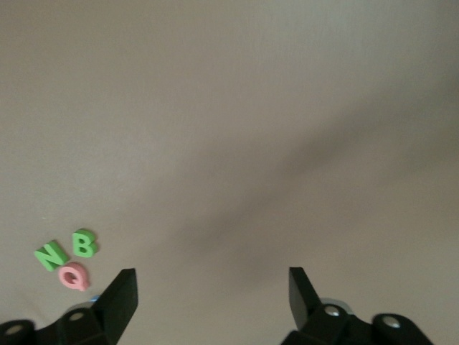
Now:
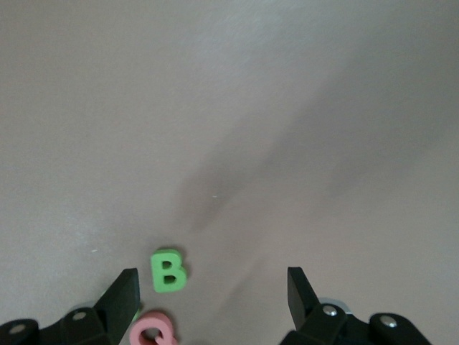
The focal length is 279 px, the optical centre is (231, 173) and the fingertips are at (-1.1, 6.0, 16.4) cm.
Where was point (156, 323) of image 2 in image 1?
[73, 270]
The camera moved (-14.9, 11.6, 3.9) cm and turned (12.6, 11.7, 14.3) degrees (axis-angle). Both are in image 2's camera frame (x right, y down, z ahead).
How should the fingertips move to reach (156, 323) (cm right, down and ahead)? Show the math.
Same point in image 1: (73, 270)
Lens distortion: small
Without the rotation = (73, 270) rotated by (-12.6, -11.7, -14.3) degrees = (5, 427)
Shift in x = 5 - 156 = -151 px
Pixels from centre = 5 - 231 = -226 px
Depth = (focal length * move right - pixels from centre * move ahead) / shift = (279 * (-14.9) - (-226) * 3.9) / (-151) = (-4157.1 - (-881.4)) / (-151) = -3275.7 / (-151) = 21.7 cm
Right of the camera = (x - centre x) * depth / focal length = (156 - 231) * 21.7 / 279 = -5.8 cm
Down from the camera = (y - centre y) * depth / focal length = (323 - 173) * 21.7 / 279 = 11.7 cm
From the fingertips = (right, down, depth) - fingertips = (-5.8, 11.7, 21.7) - (-1.1, 6.0, 16.4) = (-4.7, 5.7, 5.3) cm
Between the fingers? no
